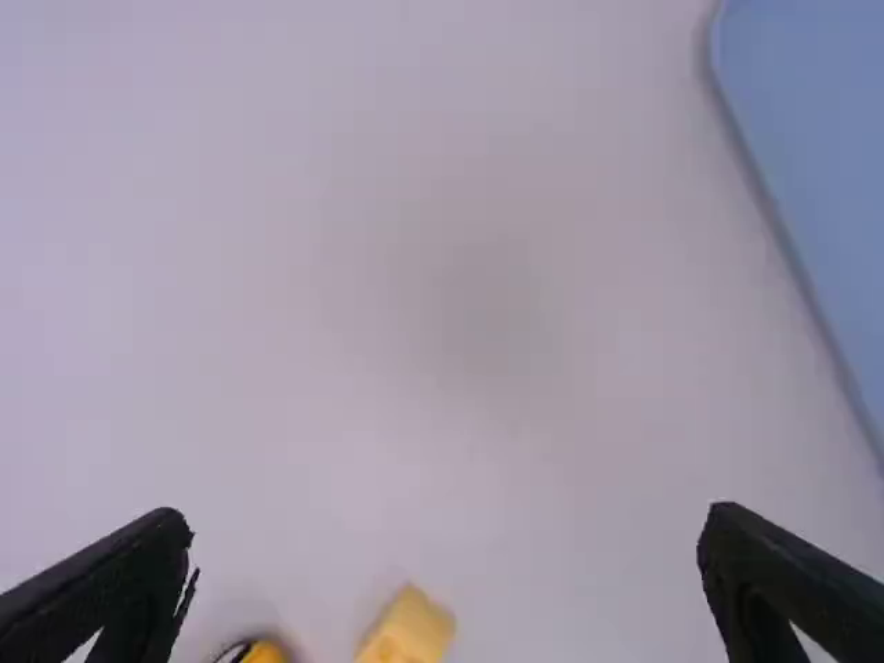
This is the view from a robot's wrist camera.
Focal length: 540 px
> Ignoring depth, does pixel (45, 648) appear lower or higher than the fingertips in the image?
Lower.
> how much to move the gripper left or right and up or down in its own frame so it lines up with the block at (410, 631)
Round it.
0.02 metres to the left, then 0.18 metres down.
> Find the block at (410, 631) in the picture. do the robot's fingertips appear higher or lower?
Higher.
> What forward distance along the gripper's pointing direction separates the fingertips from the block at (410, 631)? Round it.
0.11 metres.
